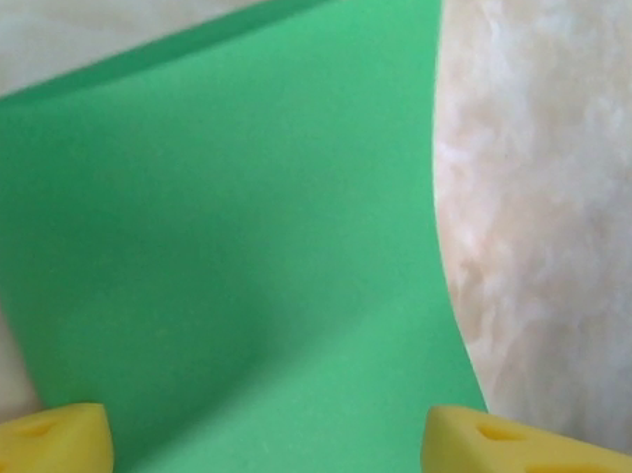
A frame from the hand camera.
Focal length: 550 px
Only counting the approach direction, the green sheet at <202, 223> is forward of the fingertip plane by 2.3 cm.
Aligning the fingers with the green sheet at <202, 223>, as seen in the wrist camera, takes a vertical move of 2.8 cm up.
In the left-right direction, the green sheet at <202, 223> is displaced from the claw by 1.2 cm left.
